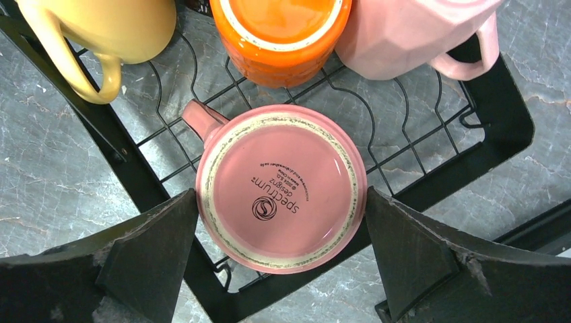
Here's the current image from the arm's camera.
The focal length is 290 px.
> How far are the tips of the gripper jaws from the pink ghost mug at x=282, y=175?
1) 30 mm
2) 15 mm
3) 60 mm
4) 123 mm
2
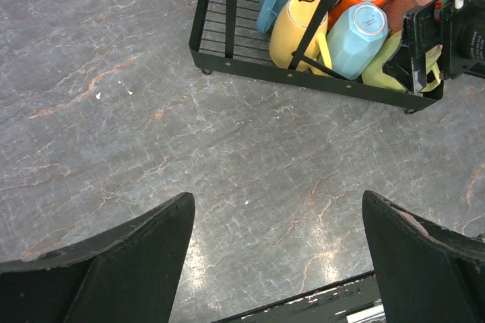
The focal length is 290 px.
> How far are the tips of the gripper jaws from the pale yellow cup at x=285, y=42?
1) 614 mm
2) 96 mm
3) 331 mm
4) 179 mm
3
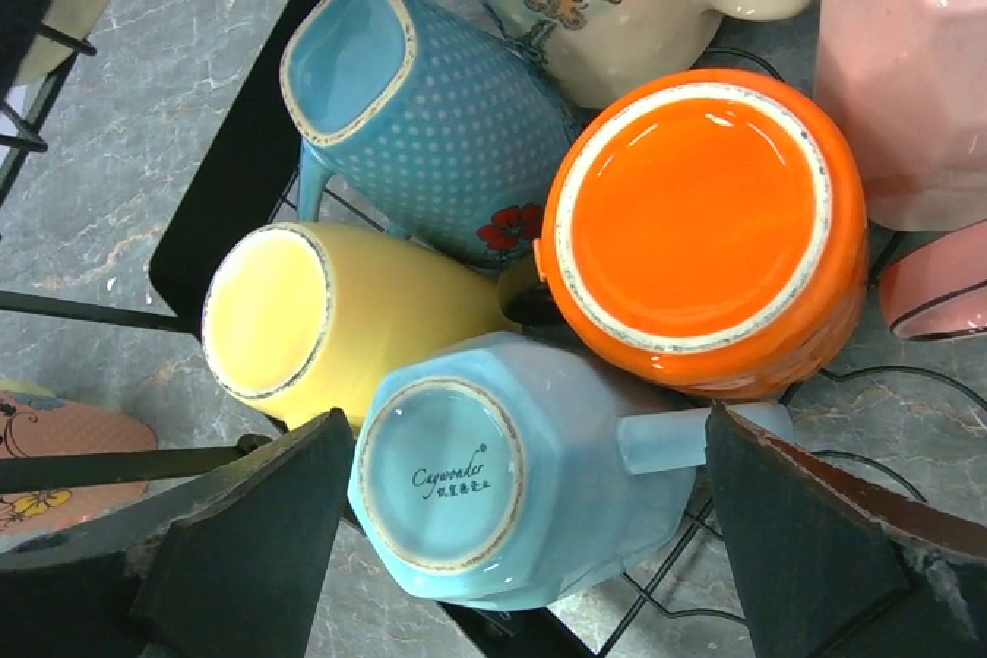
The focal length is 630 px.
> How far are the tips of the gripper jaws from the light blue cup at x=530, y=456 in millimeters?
10 mm
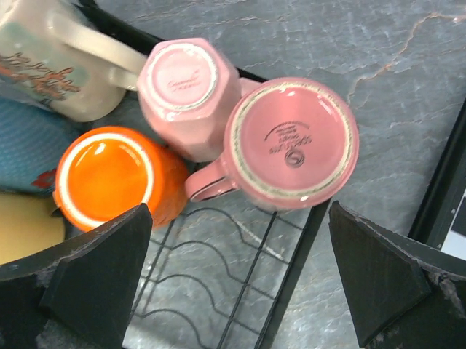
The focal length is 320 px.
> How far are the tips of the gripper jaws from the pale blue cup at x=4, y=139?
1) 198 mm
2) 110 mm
1
